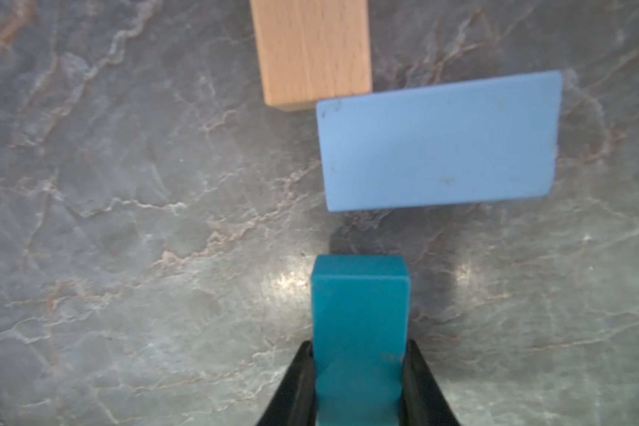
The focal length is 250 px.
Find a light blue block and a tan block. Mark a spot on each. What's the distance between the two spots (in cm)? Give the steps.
Light blue block: pixel (460, 142), depth ≈ 6.5 cm
Tan block: pixel (312, 34), depth ≈ 6.3 cm
Gap in the image plane ≈ 4.6 cm
Depth gap = 6.5 - 6.3 = 0.2 cm
Straight-line distance = √(gap in the image plane² + depth gap²) = √(4.6² + 0.2²) = 4.6 cm
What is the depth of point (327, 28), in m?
0.062
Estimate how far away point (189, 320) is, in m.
0.108
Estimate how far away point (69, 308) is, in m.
0.113
